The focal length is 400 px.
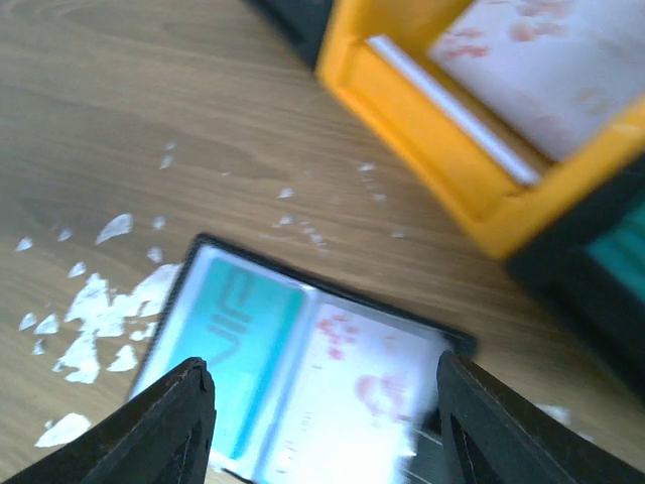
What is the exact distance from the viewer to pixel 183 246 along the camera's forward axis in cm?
22.7

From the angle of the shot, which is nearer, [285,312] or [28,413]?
[285,312]

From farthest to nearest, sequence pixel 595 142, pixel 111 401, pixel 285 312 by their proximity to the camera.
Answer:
pixel 111 401 → pixel 285 312 → pixel 595 142

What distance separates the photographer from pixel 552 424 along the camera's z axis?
0.062 metres

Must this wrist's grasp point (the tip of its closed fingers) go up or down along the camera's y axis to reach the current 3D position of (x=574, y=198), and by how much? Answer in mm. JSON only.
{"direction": "up", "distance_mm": 47}

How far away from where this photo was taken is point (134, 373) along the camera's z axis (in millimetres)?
218

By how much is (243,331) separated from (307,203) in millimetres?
74

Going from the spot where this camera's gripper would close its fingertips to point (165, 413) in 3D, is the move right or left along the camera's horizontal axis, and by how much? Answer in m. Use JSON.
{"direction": "left", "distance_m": 0.029}

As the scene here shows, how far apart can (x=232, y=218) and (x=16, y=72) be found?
0.231 m

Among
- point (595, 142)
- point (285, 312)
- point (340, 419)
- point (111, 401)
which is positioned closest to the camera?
point (595, 142)

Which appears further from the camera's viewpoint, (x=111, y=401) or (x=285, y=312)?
(x=111, y=401)

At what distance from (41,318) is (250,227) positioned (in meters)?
0.150

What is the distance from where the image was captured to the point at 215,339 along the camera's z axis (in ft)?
0.647

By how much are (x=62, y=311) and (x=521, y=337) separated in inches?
10.11

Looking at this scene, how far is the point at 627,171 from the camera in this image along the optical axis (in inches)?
4.33

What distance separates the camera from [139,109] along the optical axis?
258 mm

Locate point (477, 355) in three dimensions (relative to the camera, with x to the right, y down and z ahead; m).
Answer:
(0.068, 0.050, 0.174)

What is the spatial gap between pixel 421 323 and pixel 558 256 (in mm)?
69

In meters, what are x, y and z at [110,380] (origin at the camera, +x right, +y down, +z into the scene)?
(-0.121, 0.078, 0.222)

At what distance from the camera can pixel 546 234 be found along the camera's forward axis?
0.132 metres

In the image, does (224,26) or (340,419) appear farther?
(224,26)

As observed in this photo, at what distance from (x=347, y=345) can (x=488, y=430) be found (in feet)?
0.363

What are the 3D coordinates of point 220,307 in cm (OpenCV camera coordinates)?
(-5.3, 3.2, 19.9)

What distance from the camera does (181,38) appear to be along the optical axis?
0.260 meters

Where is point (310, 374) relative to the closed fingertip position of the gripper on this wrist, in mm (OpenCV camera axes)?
(-7, 27, 85)

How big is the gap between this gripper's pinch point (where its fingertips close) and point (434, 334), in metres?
0.086

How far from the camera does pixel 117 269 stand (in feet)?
0.774
